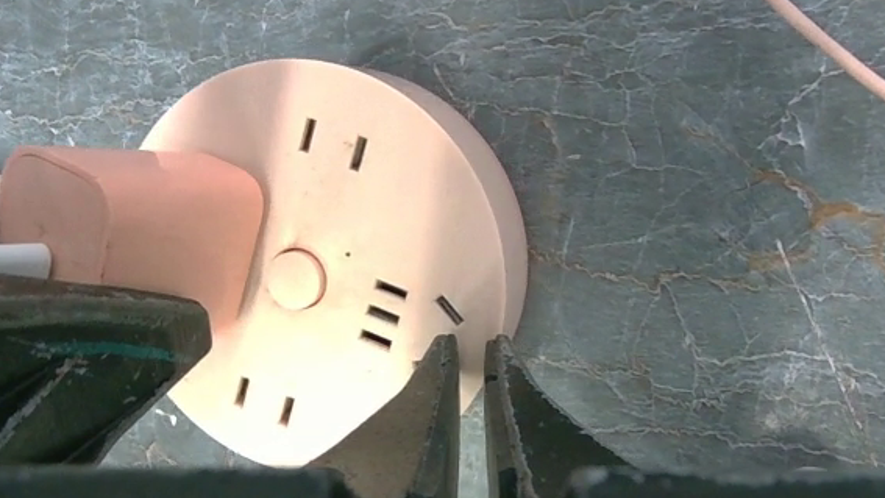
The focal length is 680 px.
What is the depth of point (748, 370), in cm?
16.0
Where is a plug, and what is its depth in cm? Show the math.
Position in the image: (127, 230)
Edges: (3, 173), (254, 256)
Span in pixels = √((254 − 3)² + (256 − 173)²) = 264 px
Actual span ≈ 5.1 cm
Distance = focal length × actual span ÷ span in pixels = 680 × 5.1 ÷ 264 = 13.1 cm
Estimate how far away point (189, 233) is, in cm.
13.5
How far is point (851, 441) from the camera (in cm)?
15.4
